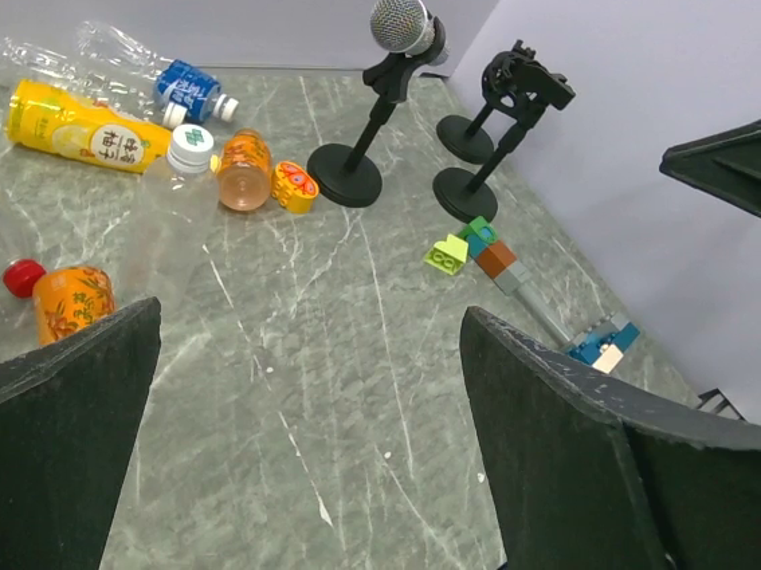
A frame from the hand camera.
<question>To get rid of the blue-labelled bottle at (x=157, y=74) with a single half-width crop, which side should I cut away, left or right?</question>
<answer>left</answer>
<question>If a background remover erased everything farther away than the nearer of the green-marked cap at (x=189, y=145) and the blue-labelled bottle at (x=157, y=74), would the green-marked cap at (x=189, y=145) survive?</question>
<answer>yes</answer>
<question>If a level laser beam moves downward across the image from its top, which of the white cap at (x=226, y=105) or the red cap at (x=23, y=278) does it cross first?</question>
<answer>the white cap</answer>
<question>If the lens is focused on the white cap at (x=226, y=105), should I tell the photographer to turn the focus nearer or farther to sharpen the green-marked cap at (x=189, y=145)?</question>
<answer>nearer</answer>
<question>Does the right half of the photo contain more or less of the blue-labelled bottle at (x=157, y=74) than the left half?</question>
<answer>less</answer>
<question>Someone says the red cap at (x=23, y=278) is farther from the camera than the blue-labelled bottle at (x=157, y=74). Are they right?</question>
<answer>no</answer>
